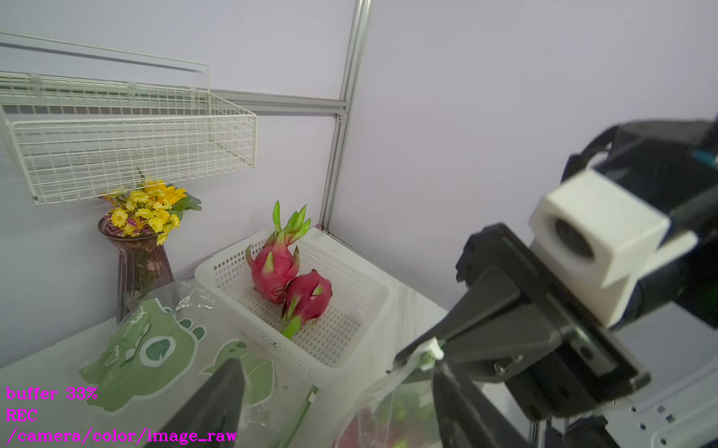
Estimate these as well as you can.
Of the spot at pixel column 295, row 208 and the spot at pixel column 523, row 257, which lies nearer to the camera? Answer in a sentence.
Between the spot at pixel column 295, row 208 and the spot at pixel column 523, row 257, the one closer to the camera is the spot at pixel column 523, row 257.

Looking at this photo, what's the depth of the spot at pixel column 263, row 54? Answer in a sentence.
The spot at pixel column 263, row 54 is at a depth of 55.7 centimeters.

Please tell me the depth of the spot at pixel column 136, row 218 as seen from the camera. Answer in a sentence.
The depth of the spot at pixel column 136, row 218 is 38.2 centimeters.

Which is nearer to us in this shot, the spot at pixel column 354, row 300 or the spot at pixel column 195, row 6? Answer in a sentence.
For the spot at pixel column 354, row 300 versus the spot at pixel column 195, row 6, closer to the camera is the spot at pixel column 195, row 6.

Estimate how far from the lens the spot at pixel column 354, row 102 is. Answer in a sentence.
In this image, the depth of the spot at pixel column 354, row 102 is roughly 82.4 centimeters.

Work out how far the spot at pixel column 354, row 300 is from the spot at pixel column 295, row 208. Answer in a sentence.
A straight line from the spot at pixel column 354, row 300 to the spot at pixel column 295, row 208 would be 35.8 centimeters long.

